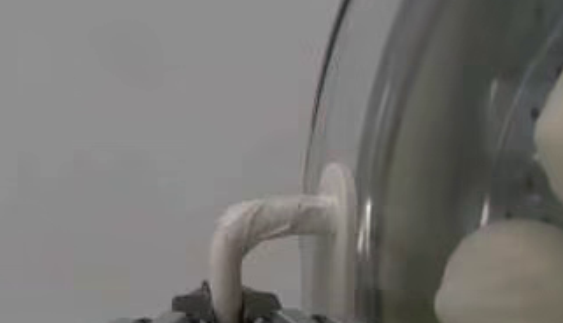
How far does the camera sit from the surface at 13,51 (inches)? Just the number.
18.1
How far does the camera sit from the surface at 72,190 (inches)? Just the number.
18.5
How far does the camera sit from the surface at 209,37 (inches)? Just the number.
19.8
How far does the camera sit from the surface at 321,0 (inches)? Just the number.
20.8
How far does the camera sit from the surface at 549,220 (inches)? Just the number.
10.9
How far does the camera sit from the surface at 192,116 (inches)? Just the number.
19.6
